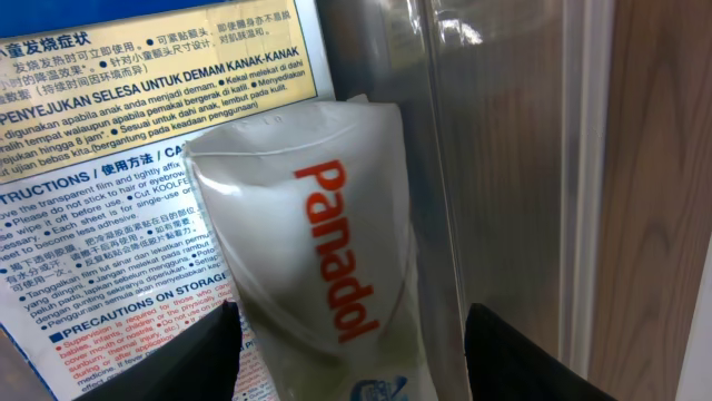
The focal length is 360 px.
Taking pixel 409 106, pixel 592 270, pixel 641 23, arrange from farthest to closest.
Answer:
pixel 592 270, pixel 641 23, pixel 409 106

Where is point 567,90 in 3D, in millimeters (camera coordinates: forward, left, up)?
(190, -114, 57)

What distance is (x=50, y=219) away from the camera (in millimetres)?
90

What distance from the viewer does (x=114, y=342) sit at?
106mm

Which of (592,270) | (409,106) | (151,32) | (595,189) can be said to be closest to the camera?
(151,32)

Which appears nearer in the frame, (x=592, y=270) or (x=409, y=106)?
(x=409, y=106)

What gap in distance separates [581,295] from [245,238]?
0.274 meters

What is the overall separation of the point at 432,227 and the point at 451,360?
9.6cm

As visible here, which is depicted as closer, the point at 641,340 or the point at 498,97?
the point at 498,97

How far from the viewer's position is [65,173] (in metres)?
0.088

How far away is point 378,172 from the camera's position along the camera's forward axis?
3.26 inches

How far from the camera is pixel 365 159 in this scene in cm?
8.1

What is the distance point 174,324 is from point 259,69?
0.081 meters

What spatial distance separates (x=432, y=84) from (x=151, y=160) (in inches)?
4.39

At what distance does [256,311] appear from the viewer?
84mm

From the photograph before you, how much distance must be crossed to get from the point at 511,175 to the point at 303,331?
0.490 feet

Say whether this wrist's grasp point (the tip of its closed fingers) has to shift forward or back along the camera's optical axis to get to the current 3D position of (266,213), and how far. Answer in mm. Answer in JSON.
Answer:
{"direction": "back", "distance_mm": 20}

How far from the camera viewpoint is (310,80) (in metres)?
0.108

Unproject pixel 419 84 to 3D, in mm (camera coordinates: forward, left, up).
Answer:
(151, -28, 48)

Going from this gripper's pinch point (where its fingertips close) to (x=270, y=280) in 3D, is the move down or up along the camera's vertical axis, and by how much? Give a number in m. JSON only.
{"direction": "up", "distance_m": 0.017}

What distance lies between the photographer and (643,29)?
0.660 feet

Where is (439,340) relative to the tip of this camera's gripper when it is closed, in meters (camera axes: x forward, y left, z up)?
(0.114, -0.051, -0.047)

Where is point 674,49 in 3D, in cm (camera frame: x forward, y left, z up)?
(22.0, -19.8, 9.1)

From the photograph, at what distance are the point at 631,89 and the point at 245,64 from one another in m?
0.229

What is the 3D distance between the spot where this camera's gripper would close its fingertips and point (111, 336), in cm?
7.2

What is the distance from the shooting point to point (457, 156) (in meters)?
0.172

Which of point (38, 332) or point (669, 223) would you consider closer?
point (38, 332)
